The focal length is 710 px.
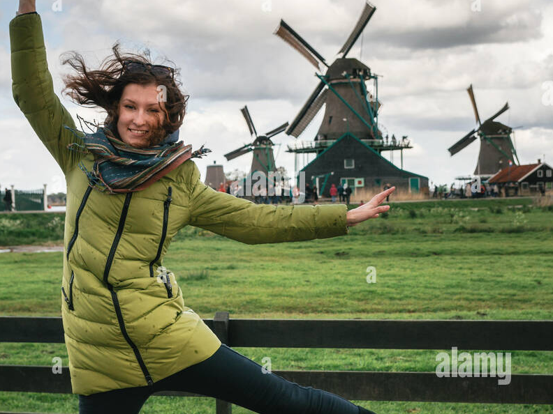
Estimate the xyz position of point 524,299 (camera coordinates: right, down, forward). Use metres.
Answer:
(4.73, 1.77, 13.62)

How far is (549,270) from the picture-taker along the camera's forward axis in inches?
679

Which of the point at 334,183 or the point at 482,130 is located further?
the point at 482,130

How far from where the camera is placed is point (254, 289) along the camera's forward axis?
15.2 meters

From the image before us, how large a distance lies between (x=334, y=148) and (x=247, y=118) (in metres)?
17.1

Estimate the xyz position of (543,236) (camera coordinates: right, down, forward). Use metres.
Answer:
(8.81, 0.98, 23.54)

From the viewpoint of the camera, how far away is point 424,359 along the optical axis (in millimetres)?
8880

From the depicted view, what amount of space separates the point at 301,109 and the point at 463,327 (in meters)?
55.8

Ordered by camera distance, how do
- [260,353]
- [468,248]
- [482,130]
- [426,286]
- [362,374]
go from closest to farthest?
[362,374] → [260,353] → [426,286] → [468,248] → [482,130]

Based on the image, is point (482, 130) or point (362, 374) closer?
point (362, 374)

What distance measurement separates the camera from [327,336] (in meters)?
4.40

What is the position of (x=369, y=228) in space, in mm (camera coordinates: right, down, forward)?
(3456, 823, 26584)

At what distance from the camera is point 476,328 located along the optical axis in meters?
4.25

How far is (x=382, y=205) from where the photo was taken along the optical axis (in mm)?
3320

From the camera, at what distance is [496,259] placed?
766 inches

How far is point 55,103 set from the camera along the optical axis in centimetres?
303

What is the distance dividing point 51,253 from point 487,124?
53526mm

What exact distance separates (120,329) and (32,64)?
1145mm

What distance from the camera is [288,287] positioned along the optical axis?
15.4 metres

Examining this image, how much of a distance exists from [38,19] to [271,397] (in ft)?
6.06

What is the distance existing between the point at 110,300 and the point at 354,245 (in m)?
20.7

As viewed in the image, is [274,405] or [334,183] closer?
[274,405]

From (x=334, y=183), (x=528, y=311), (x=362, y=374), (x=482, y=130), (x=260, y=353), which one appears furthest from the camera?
(x=482, y=130)
